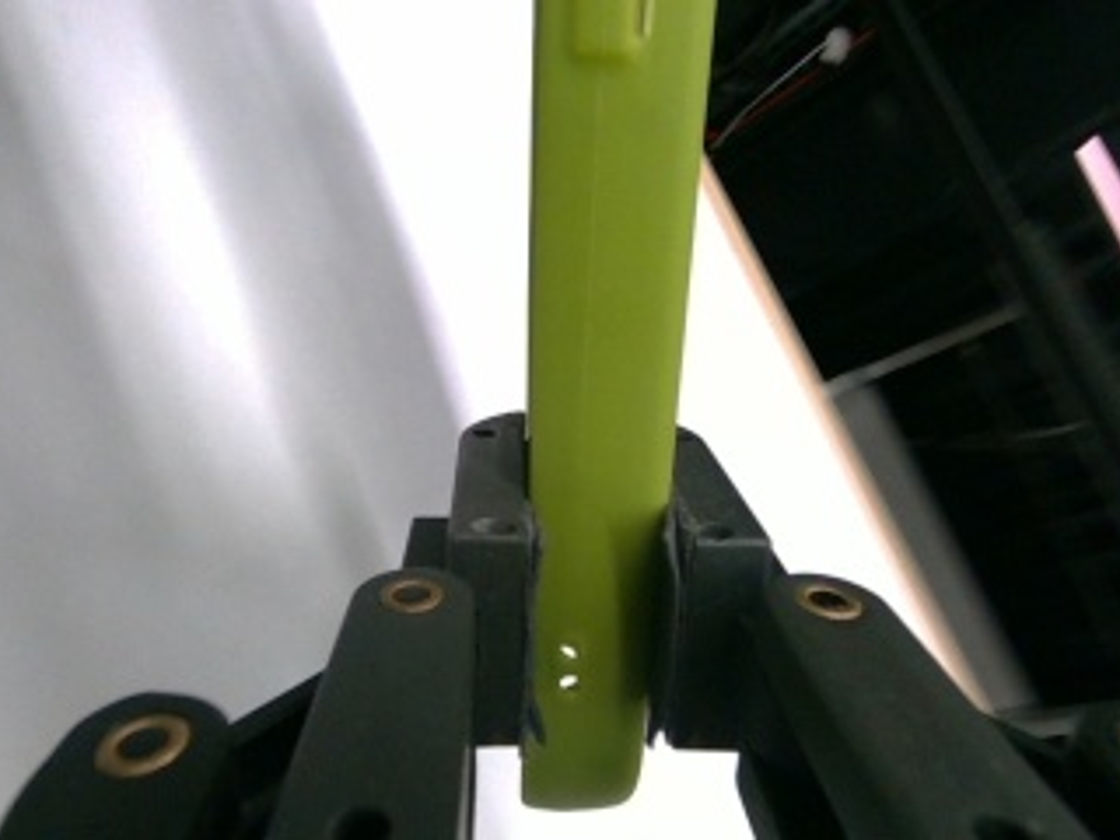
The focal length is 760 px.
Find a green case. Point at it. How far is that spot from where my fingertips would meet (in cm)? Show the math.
Where the fingertips would meet: at (560, 464), depth ≈ 11.2 cm
Green case: at (621, 47), depth ≈ 6.8 cm
Forward = object depth - fingertip depth = 6.8 - 11.2 = -4.4 cm
Right of the fingertips ≈ 0.2 cm
Down from the fingertips ≈ -4.0 cm
Total distance = √(forward² + right² + down²) = √((-4.4)² + 0.2² + (-4.0)²) = 5.9 cm
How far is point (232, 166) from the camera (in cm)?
18.1
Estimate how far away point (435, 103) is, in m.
0.256
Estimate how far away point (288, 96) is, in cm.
20.5
